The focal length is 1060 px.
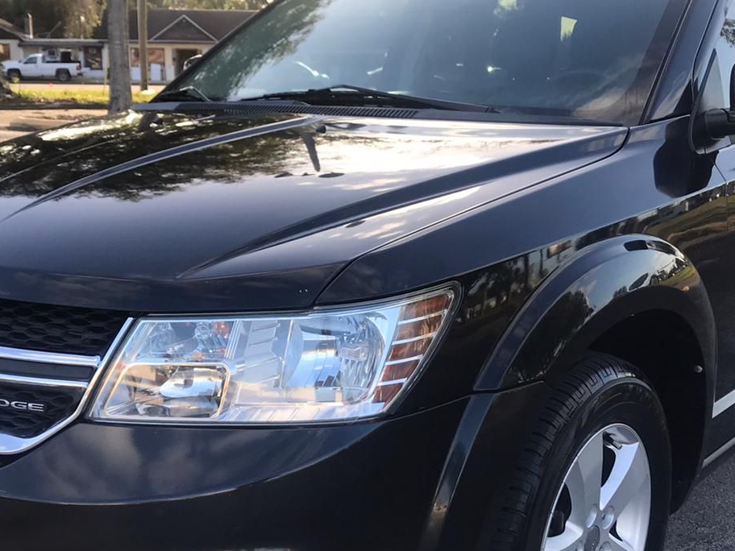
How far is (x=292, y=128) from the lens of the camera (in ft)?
8.99

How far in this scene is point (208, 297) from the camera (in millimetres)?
1731

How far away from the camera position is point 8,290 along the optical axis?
1.81 meters

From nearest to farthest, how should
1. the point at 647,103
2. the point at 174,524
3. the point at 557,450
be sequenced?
the point at 174,524
the point at 557,450
the point at 647,103

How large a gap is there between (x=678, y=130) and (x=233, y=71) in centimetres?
157

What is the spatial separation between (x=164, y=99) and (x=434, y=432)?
2.06 metres

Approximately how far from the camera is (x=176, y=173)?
7.49ft

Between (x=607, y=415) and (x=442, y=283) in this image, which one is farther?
(x=607, y=415)

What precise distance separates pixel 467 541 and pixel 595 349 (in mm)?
614

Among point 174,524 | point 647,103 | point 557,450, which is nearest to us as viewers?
point 174,524

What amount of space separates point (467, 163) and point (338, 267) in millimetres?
642

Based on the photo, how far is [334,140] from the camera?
2591 mm

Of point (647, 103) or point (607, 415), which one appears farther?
point (647, 103)

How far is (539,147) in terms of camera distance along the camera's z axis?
2409 millimetres

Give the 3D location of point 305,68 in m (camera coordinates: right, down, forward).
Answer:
(-0.19, -0.65, 3.34)

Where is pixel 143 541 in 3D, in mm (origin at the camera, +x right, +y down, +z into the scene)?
(-355, 421, 1665)

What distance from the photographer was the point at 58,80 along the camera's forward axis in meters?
60.2

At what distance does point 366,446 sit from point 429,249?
1.19 feet

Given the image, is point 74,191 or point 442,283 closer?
point 442,283

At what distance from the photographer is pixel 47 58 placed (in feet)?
218

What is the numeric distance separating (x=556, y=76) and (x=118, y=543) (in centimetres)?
177

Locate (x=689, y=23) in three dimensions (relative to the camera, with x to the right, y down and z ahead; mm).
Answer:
(834, -652, 2794)

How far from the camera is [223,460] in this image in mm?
1668
